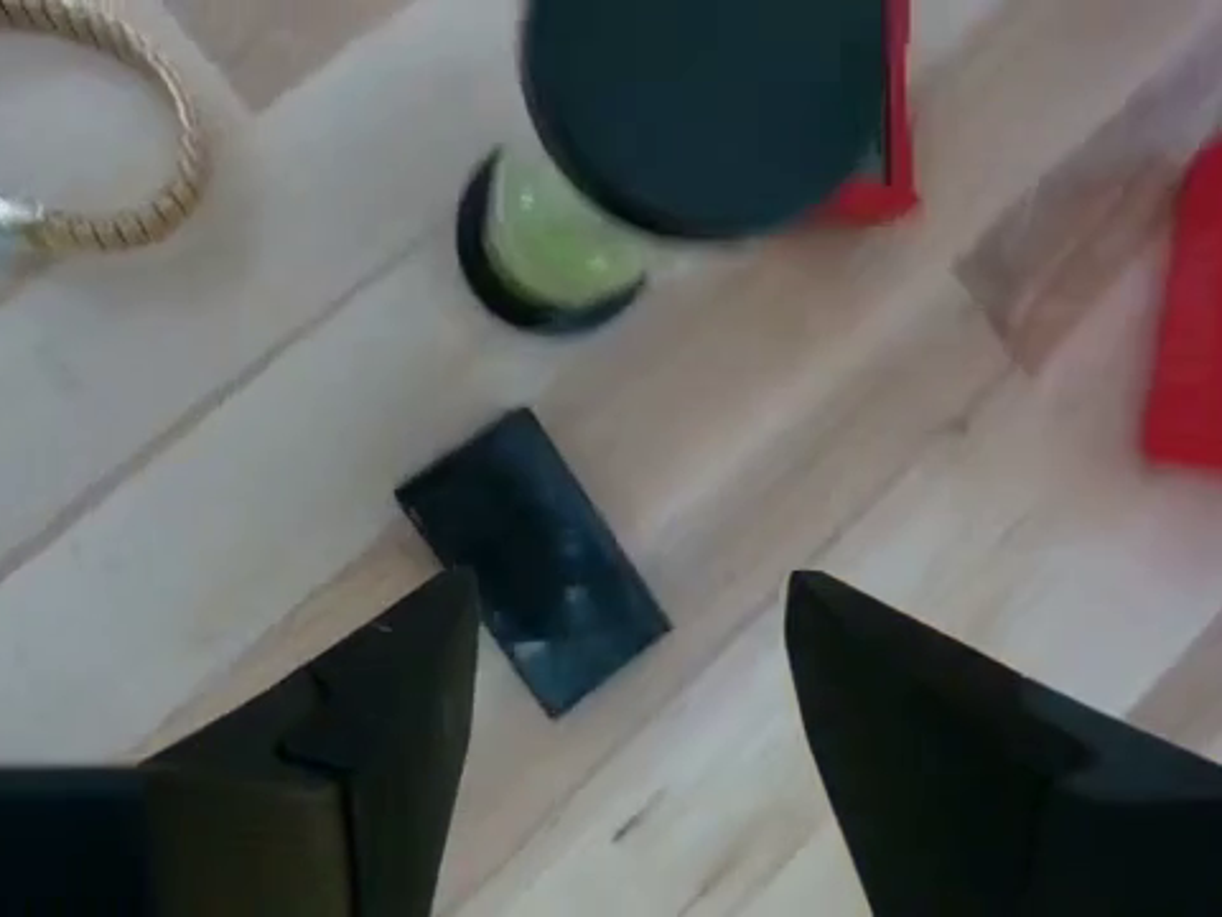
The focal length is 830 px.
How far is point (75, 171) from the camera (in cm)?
17.2
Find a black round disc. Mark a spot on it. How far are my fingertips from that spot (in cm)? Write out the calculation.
Where the fingertips would meet: at (635, 605), depth: about 10.9 cm
Black round disc: at (703, 100), depth: about 9.7 cm
Forward = object depth - fingertip depth = 9.7 - 10.9 = -1.2 cm
Right of the fingertips: about 0.7 cm
Down from the fingertips: about -6.1 cm
Total distance = sqrt(forward^2 + right^2 + down^2) = sqrt((-1.2)^2 + 0.7^2 + (-6.1)^2) = 6.3 cm
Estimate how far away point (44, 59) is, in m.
0.171
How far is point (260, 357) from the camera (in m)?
0.181
